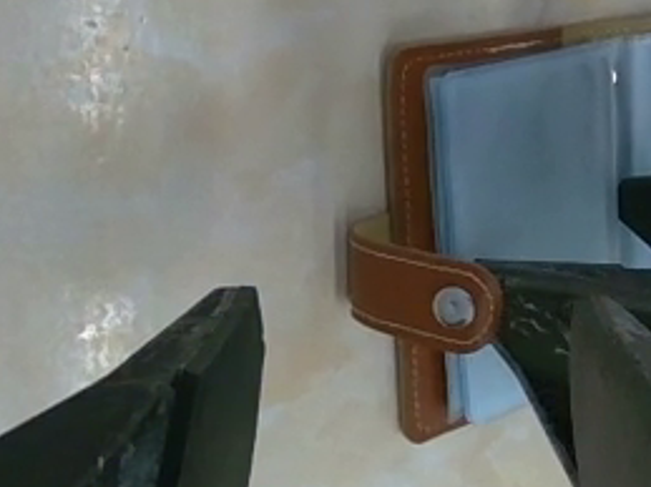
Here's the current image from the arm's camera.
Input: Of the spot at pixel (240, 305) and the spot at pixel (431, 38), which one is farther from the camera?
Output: The spot at pixel (431, 38)
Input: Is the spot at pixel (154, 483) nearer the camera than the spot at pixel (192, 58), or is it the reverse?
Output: The spot at pixel (154, 483)
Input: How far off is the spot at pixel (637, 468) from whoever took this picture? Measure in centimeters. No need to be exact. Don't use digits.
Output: Ten centimetres
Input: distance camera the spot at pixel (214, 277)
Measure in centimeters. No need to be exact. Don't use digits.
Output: Twenty-five centimetres
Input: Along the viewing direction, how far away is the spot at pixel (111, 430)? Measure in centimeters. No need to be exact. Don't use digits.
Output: Ten centimetres
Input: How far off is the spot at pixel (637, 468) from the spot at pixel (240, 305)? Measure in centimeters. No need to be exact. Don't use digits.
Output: Six centimetres
